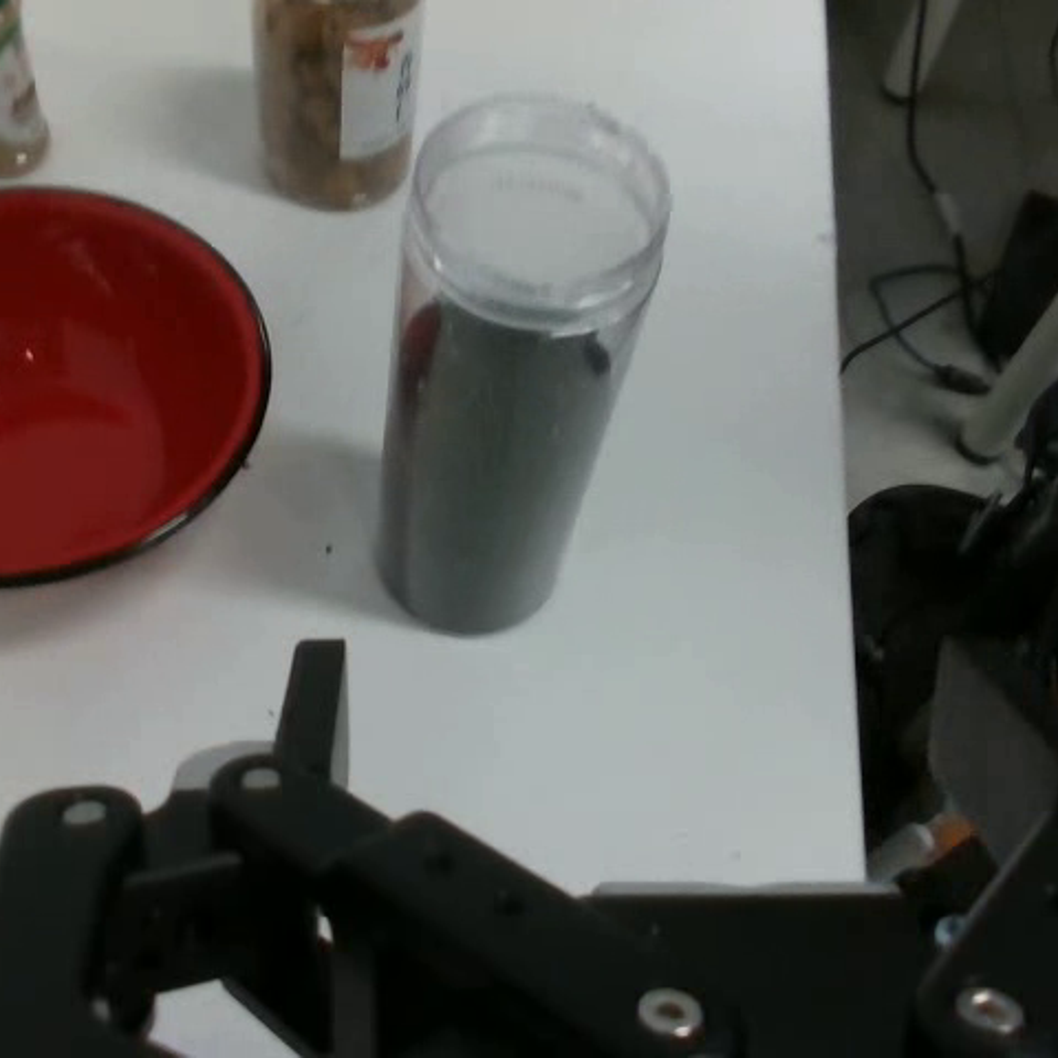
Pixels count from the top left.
Question: gripper aperture needed for the tall jar? In m, please.
Answer: 0.06 m

Question: Estimate the distance from the camera to the red bowl. In m, please.
Answer: 0.48 m

Question: Kindly provide the distance between the tall jar near column 514, row 375 and the red bowl near column 7, row 384. In m, please.
Answer: 0.23 m

